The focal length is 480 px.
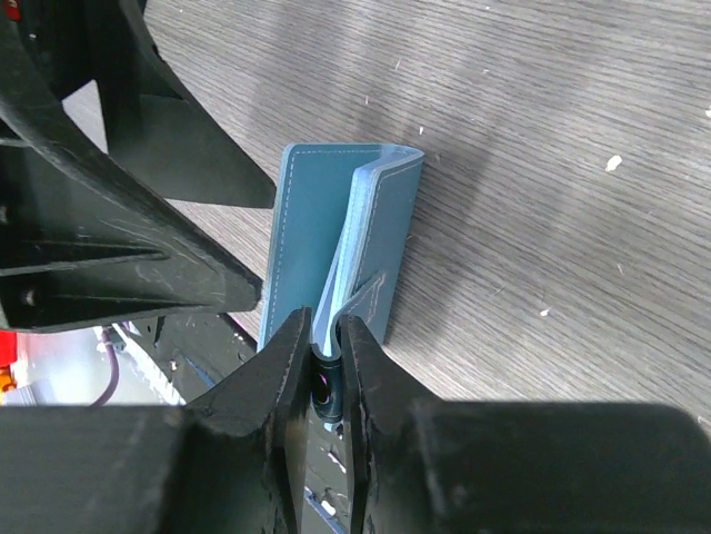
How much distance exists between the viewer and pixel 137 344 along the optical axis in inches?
17.20

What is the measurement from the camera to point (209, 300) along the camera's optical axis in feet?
0.535

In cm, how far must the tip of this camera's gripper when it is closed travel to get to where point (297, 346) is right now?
3.9

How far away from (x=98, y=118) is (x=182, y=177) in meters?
0.270

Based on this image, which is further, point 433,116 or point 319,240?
point 433,116

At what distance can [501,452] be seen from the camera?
0.033m

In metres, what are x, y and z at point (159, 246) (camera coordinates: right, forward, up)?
(-0.062, 0.149, 0.006)

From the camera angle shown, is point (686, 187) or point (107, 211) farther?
point (686, 187)

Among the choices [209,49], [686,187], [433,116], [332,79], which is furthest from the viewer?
[209,49]

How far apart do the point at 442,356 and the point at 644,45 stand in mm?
146

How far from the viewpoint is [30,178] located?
13.1 centimetres

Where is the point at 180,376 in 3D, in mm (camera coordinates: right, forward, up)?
(-147, 396, -92)

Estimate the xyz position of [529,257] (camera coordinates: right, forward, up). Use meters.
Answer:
(0.070, 0.197, 0.004)

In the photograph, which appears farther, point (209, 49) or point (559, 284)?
point (209, 49)

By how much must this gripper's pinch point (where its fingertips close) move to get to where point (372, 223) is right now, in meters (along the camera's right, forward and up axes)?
(0.016, 0.018, 0.033)

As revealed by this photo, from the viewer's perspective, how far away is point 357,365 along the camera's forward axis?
0.099 m

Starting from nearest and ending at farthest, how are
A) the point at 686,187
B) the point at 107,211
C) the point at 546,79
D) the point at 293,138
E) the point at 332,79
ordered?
the point at 107,211 → the point at 686,187 → the point at 546,79 → the point at 332,79 → the point at 293,138

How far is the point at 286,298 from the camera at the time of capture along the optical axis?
0.183 m

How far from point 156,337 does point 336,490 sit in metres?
0.208

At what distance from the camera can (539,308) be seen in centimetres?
19.8

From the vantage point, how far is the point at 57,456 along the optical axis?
0.031 meters

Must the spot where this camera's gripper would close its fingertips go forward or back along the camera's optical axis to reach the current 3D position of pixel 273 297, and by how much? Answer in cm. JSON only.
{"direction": "forward", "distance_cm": 3.1}

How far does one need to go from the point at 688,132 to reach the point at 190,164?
192mm

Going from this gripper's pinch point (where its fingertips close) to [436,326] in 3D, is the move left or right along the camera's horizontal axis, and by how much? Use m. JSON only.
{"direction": "right", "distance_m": 0.048}

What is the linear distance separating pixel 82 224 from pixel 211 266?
40 millimetres

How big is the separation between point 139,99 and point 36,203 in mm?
82

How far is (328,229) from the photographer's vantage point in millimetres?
184
